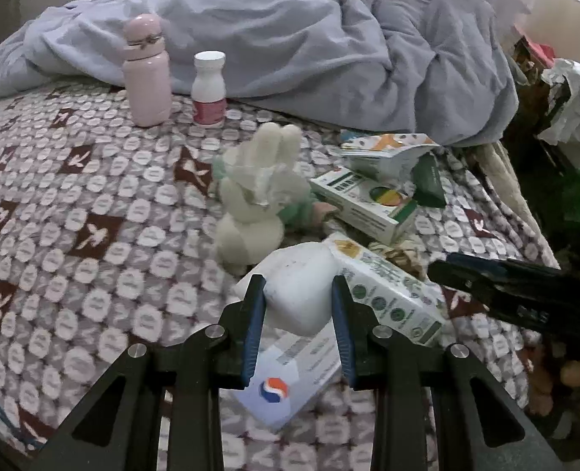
Estimate the distance that separates the white crumpled wad @ [301, 288] and the white pill bottle @ [209, 89]. Answer in a sentence.
The estimated distance from the white pill bottle @ [209, 89] to the white crumpled wad @ [301, 288] is 30.0 centimeters.
Checking: how far is the rumpled blue duvet @ [322, 43] from my camera right now? Answer in a sentence.
The camera's distance to the rumpled blue duvet @ [322, 43] comes out to 26.6 centimeters.
depth from camera for the long white-green carton @ [389, 292]
Answer in a sentence.
By my estimate, the long white-green carton @ [389, 292] is 17.7 centimeters from the camera.
I want the one farther from the camera, the white crumpled wad @ [301, 288] or the red-blue logo @ [275, 390]. Answer in a sentence.
For the white crumpled wad @ [301, 288] versus the red-blue logo @ [275, 390], the deeper object is the red-blue logo.
Distance of the white plush rabbit @ [258, 195] from the lens? Answer in a sentence.
In this image, the depth of the white plush rabbit @ [258, 195] is roughly 17.6 centimeters.
Could you tell me how far apart the white plush rabbit @ [258, 195] and pixel [456, 167] really are? Answer in a sentence.
Pixel [456, 167] lies at a distance from the white plush rabbit @ [258, 195] of about 34.2 centimeters.
